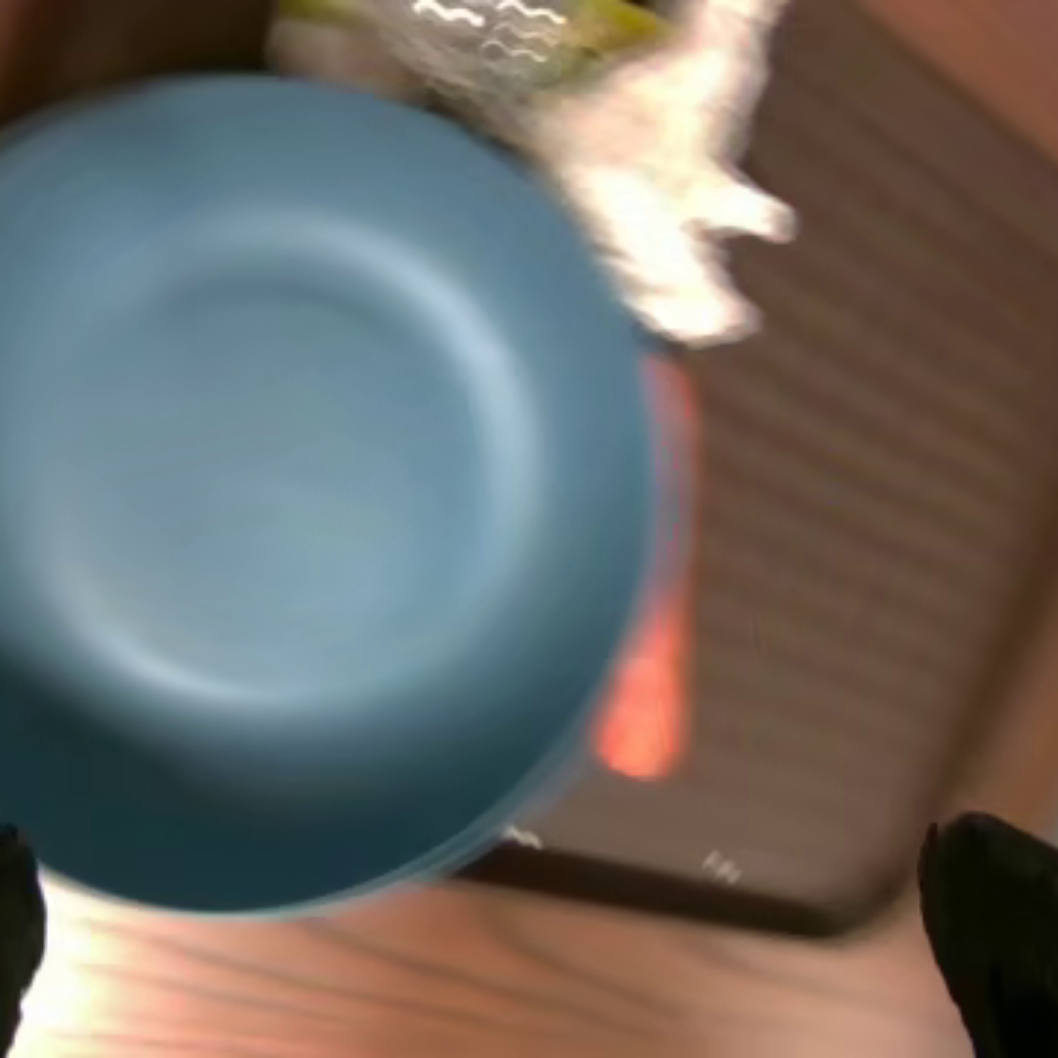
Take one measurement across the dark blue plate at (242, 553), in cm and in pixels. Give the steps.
Physical span ≈ 19.5 cm
Edge pixels: (181, 906), (310, 87)
Apparent span = √((310 - 181)² + (906 - 87)²) = 829 px
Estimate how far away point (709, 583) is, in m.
0.329
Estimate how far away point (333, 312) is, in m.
0.260
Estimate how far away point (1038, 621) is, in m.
0.394
